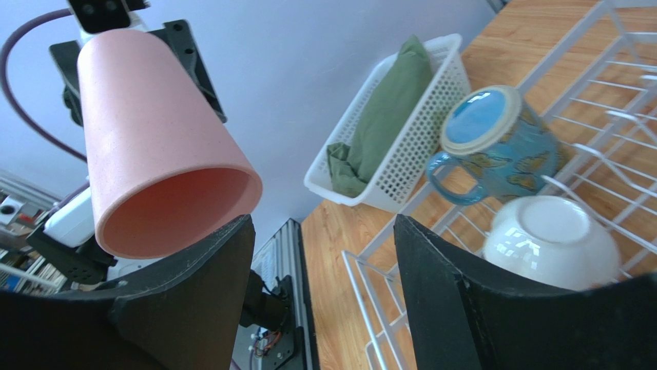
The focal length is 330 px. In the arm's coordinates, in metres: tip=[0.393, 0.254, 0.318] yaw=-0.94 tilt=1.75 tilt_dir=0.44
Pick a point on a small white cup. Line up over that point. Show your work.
Small white cup: pixel (551, 239)
Spot straight below the gripper: below the picture
Gap right in the picture ≈ 0.064 m
Gap up in the picture ≈ 0.074 m
Picture right, in the arm's axes = (cos(yaw), sin(yaw)) = (cos(-0.94), sin(-0.94)) = (0.590, -0.808)
Picture up, in the arm's axes = (-sin(yaw), cos(yaw)) = (0.808, 0.590)
Move = gap right * picture right + gap up * picture up = 0.064 * (0.590, -0.808) + 0.074 * (0.808, 0.590) = (0.098, -0.008) m
New position = tip + move = (0.393, 0.254) + (0.098, -0.008) = (0.491, 0.246) m
Length of the move = sqrt(0.098^2 + (-0.008)^2) = 0.098 m
Lined up before moving (within 0.02 m)? 0.098 >= 0.02, so no
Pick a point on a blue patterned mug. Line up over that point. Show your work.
Blue patterned mug: pixel (494, 142)
Spot straight below the gripper: below the picture
Gap right in the picture ≈ 0.077 m
Gap up in the picture ≈ 0.149 m
Picture right, in the arm's axes = (cos(yaw), sin(yaw)) = (cos(-0.94), sin(-0.94)) = (0.590, -0.808)
Picture up, in the arm's axes = (-sin(yaw), cos(yaw)) = (0.808, 0.590)
Move = gap right * picture right + gap up * picture up = 0.077 * (0.590, -0.808) + 0.149 * (0.808, 0.590) = (0.166, 0.026) m
New position = tip + move = (0.393, 0.254) + (0.166, 0.026) = (0.559, 0.280) m
Length of the move = sqrt(0.166^2 + 0.026^2) = 0.168 m
Lined up before moving (within 0.02 m)? 0.168 >= 0.02, so no
